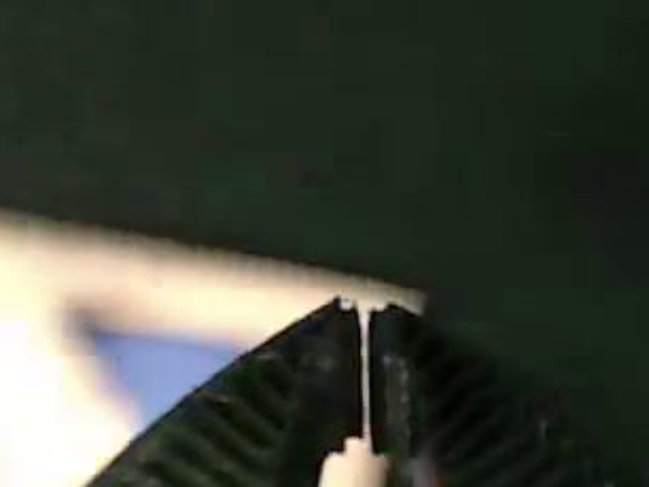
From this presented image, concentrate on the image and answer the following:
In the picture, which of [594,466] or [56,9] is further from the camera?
[56,9]

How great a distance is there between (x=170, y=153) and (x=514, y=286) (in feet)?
0.202

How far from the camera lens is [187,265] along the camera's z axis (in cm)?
16.8

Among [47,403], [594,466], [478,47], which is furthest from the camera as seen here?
[47,403]

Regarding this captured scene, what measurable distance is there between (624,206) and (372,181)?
42mm

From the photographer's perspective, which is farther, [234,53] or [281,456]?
[234,53]

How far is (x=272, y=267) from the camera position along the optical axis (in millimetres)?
165

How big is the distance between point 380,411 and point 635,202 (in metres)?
0.060

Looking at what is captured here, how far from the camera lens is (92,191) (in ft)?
0.547

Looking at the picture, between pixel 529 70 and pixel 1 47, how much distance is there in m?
0.086

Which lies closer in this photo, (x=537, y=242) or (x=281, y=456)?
(x=281, y=456)

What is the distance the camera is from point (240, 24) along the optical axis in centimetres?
15.5

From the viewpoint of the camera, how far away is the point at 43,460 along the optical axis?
7.14 inches

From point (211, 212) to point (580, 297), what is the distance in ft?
0.209

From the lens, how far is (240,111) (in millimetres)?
159

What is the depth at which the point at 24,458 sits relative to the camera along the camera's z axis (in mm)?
182

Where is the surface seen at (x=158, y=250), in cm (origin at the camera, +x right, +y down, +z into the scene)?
(-2.8, 0.1, 16.8)

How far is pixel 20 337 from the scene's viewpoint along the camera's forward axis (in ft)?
0.573

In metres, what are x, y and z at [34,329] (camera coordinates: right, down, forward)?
(-0.050, 0.015, 0.174)

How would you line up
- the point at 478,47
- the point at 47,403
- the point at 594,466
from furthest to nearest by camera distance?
the point at 47,403 → the point at 478,47 → the point at 594,466

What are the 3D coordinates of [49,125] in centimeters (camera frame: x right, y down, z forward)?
(-4.5, -2.0, 16.5)

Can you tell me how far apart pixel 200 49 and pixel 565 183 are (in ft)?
0.207

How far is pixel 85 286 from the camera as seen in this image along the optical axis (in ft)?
0.555
